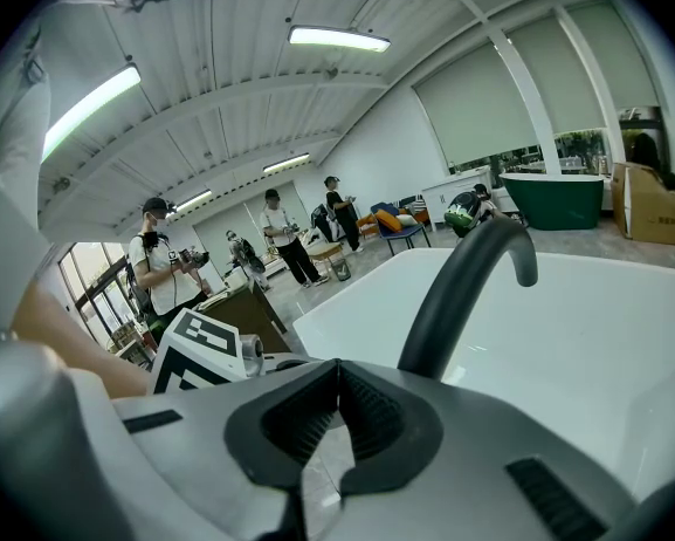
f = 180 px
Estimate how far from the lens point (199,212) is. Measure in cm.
364.1 cm

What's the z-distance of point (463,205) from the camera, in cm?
141.8 cm

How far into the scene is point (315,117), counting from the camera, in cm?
273.1 cm

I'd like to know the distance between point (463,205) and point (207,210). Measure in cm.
505.0 cm

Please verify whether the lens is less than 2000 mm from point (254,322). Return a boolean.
true

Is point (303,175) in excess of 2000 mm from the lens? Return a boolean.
true

